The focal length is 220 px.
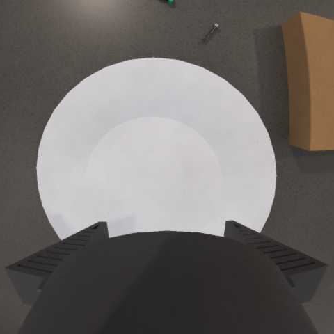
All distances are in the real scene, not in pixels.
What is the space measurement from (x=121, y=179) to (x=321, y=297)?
0.36 meters

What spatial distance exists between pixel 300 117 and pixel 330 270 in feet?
0.80

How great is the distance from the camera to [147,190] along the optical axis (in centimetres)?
20.1

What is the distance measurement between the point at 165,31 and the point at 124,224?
188 millimetres

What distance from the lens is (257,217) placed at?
19.3 cm

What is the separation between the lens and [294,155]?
0.631ft

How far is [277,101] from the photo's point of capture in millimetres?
180

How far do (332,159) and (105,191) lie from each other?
0.24 m

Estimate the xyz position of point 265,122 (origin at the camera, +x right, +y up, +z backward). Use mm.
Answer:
(92, 41, -185)

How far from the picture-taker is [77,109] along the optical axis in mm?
173

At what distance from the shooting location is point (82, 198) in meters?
0.20

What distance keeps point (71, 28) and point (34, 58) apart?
1.93 inches

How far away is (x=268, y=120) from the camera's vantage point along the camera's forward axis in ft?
0.61

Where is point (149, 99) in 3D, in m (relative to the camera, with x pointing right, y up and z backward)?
(-0.015, 0.057, -0.175)

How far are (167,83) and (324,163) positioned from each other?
0.604 ft

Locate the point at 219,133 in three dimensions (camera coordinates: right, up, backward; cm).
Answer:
(4.5, 2.8, -18.1)

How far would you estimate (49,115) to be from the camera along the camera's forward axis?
18.9cm

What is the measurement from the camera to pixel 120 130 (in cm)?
18.7
